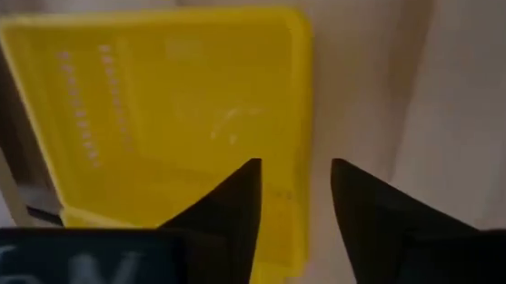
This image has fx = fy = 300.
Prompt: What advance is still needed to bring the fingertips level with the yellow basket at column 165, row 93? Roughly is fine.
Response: approximately 0.09 m

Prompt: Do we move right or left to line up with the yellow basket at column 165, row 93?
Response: left

